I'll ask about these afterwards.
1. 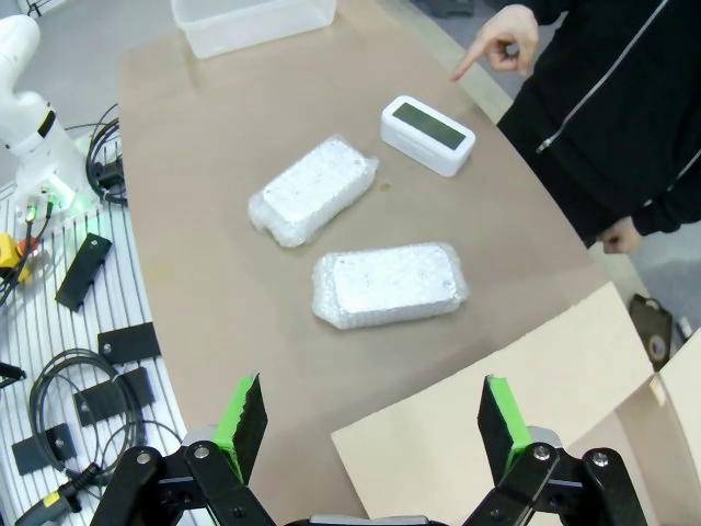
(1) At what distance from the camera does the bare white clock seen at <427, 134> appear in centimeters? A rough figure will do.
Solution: 54
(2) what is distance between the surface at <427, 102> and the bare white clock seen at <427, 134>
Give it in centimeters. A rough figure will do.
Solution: 13
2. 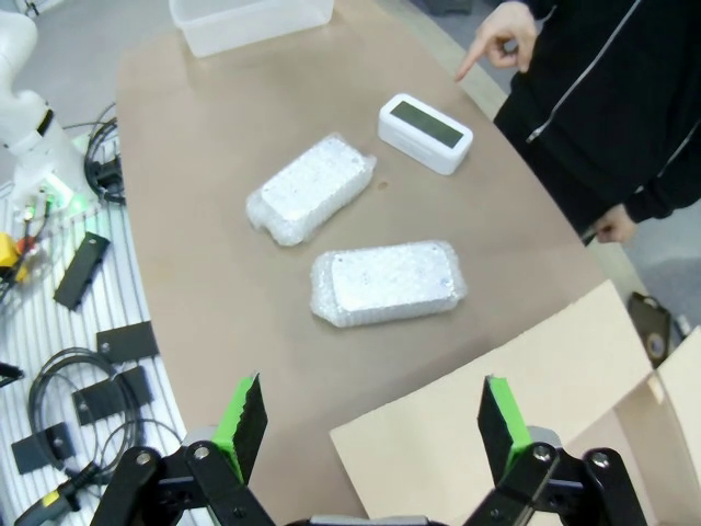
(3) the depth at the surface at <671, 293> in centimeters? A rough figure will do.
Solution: 152
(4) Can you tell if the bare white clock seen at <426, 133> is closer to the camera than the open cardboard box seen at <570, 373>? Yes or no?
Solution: No
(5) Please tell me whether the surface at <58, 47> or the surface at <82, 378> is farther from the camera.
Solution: surface at <58, 47>
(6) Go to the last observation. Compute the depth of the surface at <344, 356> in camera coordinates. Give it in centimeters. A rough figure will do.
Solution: 45
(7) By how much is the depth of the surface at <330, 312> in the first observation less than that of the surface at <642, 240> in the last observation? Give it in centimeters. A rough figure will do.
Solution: 120
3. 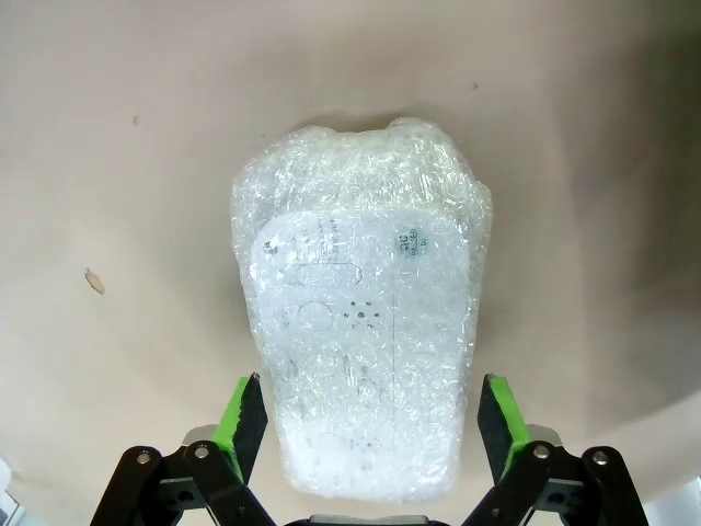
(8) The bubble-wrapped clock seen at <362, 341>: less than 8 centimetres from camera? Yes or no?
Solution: No
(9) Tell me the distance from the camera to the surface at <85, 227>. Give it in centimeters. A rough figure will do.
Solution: 18
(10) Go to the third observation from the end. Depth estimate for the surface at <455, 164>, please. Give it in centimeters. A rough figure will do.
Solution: 54
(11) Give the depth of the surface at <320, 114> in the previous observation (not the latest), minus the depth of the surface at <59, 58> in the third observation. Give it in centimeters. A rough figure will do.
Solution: 46
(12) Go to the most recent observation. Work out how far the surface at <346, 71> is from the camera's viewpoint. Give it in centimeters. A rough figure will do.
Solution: 14
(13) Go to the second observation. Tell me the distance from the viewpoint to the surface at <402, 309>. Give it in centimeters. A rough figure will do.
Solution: 44
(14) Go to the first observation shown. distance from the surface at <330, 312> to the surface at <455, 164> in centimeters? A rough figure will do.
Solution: 28
